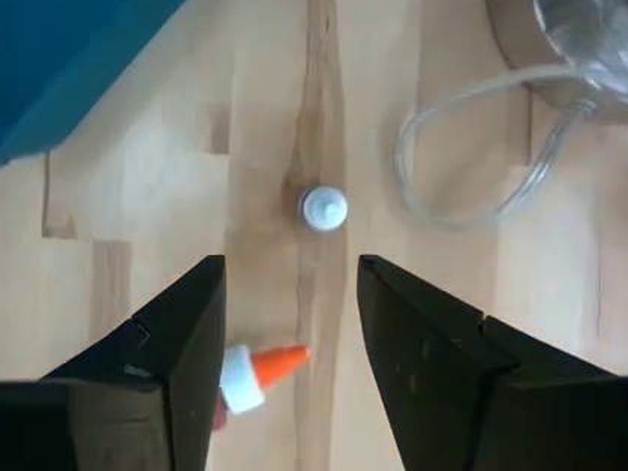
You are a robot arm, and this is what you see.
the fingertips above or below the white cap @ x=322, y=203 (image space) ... below
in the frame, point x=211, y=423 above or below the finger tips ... below
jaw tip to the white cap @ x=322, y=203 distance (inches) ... 3
